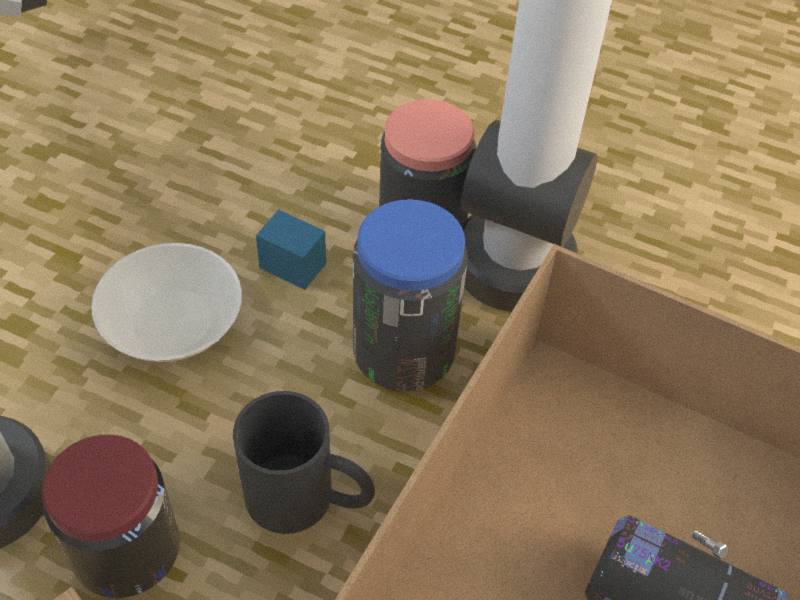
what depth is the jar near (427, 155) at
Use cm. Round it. about 85 cm
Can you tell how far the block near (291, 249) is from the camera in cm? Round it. about 88 cm
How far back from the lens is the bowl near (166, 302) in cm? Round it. about 89 cm
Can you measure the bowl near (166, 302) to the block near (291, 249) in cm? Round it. about 12 cm
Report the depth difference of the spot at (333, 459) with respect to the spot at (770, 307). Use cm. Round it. about -20 cm
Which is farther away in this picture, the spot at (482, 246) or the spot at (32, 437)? the spot at (482, 246)
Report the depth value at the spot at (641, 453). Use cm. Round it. about 82 cm
